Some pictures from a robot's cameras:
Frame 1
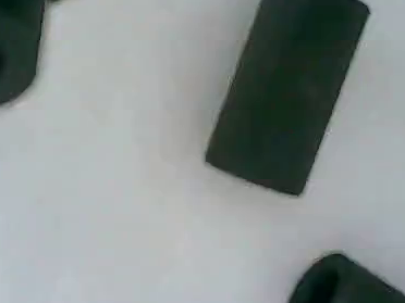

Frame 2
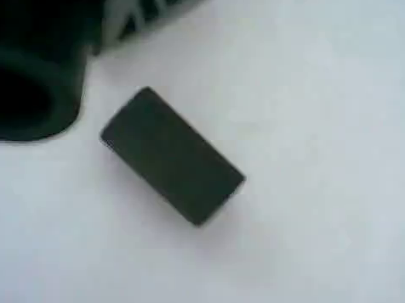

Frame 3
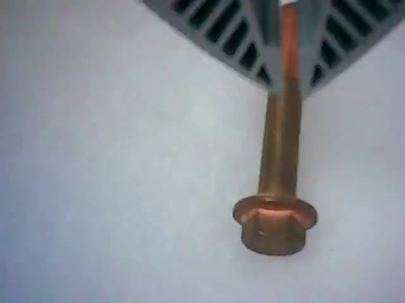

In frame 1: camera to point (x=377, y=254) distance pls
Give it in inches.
8

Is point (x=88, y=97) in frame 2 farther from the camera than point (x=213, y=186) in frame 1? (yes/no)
Yes.

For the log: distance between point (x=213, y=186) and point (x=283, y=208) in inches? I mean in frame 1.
1

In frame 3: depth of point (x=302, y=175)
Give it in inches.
7

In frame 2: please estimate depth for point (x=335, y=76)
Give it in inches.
9

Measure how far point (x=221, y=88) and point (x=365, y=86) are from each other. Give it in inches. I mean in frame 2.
3

